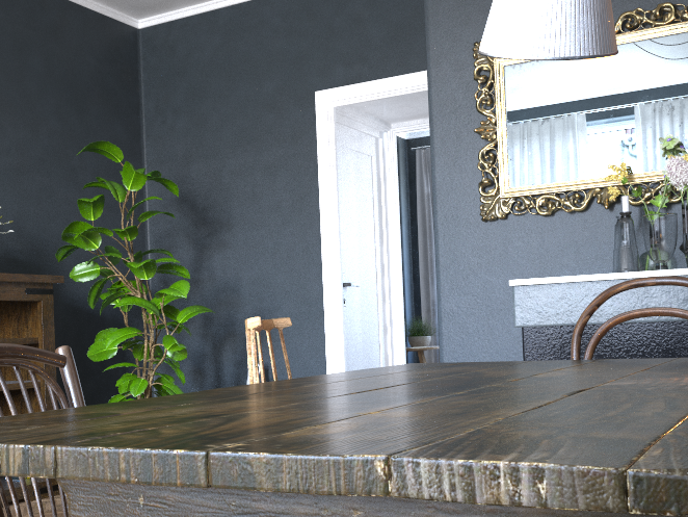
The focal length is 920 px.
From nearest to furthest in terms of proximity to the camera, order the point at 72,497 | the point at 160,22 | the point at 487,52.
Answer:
the point at 487,52, the point at 72,497, the point at 160,22

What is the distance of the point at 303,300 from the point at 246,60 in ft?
5.23

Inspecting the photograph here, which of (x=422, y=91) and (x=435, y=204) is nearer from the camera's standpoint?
(x=435, y=204)

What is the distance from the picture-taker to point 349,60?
5.66 metres

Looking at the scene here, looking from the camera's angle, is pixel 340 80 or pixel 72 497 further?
pixel 340 80

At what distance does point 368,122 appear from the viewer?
622 centimetres

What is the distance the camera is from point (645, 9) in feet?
12.5

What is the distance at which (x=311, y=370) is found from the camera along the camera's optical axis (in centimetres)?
567

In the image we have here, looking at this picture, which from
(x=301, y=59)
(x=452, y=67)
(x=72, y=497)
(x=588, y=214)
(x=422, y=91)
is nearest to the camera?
(x=72, y=497)

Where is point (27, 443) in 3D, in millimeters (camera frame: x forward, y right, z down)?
(826, -293, 171)

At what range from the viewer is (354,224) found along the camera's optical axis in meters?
6.05

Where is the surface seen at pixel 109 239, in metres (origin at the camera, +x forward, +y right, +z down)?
(5.93, -1.53, -0.12)

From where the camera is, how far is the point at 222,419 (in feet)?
3.27

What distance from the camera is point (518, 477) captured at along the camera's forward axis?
0.62m

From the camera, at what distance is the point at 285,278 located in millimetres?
5788

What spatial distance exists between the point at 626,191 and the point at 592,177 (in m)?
0.15

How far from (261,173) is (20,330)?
1.84 meters

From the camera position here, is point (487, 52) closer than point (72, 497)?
Yes

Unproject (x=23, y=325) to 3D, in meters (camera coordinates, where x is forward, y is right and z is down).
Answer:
(4.89, -1.74, 0.36)

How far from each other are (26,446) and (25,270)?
4694 millimetres

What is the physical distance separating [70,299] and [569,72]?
323cm

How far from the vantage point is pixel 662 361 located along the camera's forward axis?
1.95m

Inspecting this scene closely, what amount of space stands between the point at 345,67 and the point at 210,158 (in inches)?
43.1
